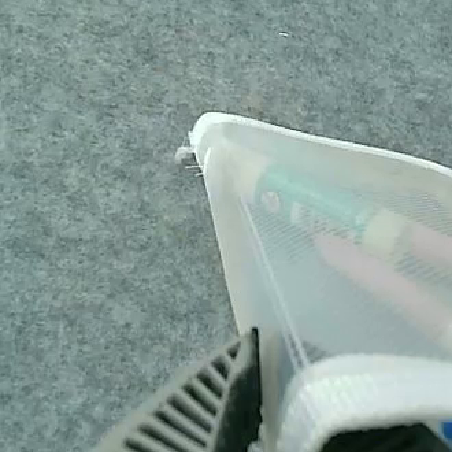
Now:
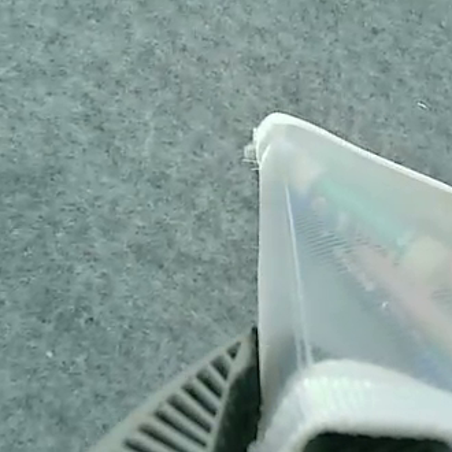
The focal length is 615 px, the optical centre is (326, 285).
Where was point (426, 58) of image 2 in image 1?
out of view
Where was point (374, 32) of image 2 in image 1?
out of view
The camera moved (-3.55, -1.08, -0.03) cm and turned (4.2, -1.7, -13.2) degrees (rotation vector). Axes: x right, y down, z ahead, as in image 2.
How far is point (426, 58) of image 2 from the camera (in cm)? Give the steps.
Same point in image 1: out of view, so can't triangulate
Depth by eye ≈ 36.5 cm
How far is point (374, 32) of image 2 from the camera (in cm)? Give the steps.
Same point in image 1: out of view, so can't triangulate
Depth by eye ≈ 35.9 cm
